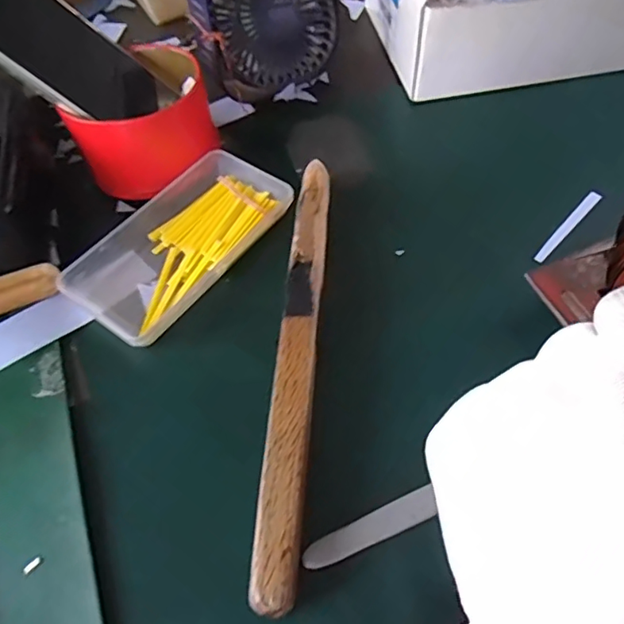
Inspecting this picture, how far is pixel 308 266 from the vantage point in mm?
326

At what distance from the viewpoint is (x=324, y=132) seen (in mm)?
443

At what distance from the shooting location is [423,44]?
410mm

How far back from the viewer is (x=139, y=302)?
1.155 ft

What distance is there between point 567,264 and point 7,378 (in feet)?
1.120

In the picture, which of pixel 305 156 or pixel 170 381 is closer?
pixel 170 381

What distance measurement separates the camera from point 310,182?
36.9 cm

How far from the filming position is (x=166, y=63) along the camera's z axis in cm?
41.9

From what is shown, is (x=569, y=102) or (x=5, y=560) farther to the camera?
(x=569, y=102)

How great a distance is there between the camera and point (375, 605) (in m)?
0.246

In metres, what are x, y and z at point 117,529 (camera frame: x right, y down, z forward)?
(-0.098, 0.109, 0.270)

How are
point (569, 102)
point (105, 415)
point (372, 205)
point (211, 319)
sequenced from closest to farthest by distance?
1. point (105, 415)
2. point (211, 319)
3. point (372, 205)
4. point (569, 102)

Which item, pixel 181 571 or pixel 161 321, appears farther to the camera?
pixel 161 321

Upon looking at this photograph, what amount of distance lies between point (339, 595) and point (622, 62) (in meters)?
0.476

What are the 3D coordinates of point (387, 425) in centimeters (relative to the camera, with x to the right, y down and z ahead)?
(4.2, 6.4, 30.2)

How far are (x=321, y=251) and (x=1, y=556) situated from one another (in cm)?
23.8

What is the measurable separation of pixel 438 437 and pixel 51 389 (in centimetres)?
23.8

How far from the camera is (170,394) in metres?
0.315

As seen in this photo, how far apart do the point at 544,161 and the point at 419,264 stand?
149 mm

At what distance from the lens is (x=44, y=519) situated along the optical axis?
0.905 ft

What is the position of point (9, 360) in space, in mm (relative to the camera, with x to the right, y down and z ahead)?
(-181, 29, 322)

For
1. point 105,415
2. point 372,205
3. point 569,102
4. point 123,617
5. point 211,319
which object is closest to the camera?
point 123,617

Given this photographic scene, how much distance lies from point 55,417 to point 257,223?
17.4 cm
